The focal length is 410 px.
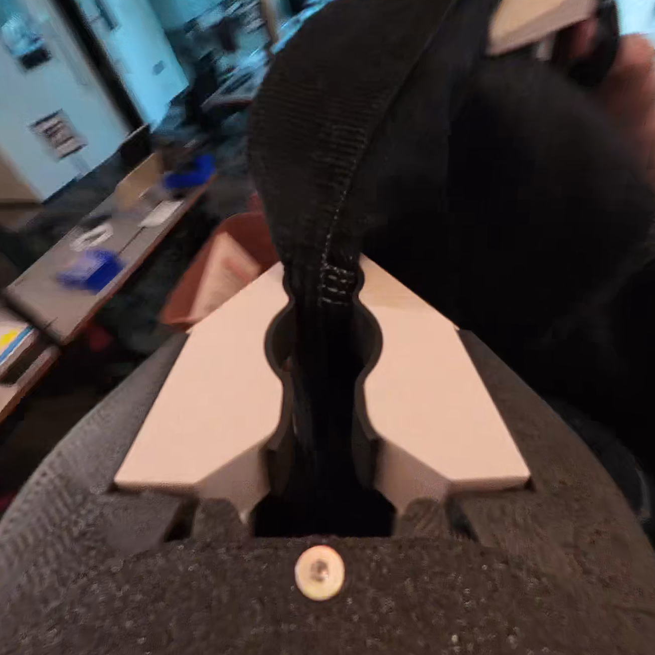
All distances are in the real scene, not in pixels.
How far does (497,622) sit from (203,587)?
0.034 m

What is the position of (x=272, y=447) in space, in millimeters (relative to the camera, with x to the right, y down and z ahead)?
(-9, 20, 72)

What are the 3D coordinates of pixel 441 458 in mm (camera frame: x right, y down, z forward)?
(19, 21, 69)

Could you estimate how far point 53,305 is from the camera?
6.729ft

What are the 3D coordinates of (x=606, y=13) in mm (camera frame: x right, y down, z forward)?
(133, -151, 178)

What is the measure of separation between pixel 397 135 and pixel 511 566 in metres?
0.102

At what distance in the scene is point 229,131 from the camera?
4685 millimetres

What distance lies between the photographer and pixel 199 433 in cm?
7.3

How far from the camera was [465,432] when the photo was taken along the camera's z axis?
2.90 inches

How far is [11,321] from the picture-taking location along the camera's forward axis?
6.676 feet

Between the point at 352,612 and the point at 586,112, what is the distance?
18.3 cm

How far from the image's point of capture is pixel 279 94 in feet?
0.368

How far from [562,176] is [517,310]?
0.180 ft

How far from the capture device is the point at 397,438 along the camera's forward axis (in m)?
0.073

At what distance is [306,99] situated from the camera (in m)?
0.111

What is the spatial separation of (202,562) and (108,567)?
0.014 meters

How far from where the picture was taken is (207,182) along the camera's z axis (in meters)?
2.601
